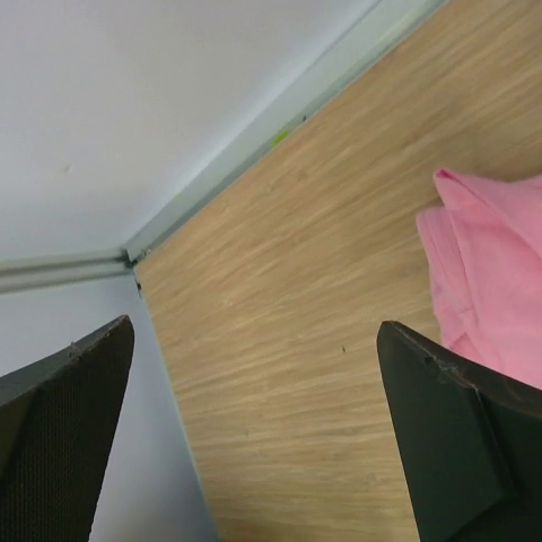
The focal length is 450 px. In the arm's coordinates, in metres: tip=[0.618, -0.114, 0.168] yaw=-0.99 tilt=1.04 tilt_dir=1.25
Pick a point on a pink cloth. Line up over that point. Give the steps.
Pink cloth: at (529, 256)
Spot straight below the gripper: (435, 285)
Error right in the image: about 0.045 m
Error up in the image: about 0.019 m
Image right, in the arm's axes = (cos(yaw), sin(yaw)) = (cos(-0.99), sin(-0.99)) = (0.549, -0.836)
Image up, in the arm's axes = (-sin(yaw), cos(yaw)) = (0.836, 0.549)
Move = error right * image right + error up * image up = 0.045 * (0.549, -0.836) + 0.019 * (0.836, 0.549) = (0.041, -0.027) m
Goal = tip + move = (0.618, -0.114) + (0.041, -0.027) = (0.659, -0.141) m
Length of the move = sqrt(0.041^2 + (-0.027)^2) = 0.049 m
Already lined up (within 0.02 m)? 0.049 >= 0.02, so no
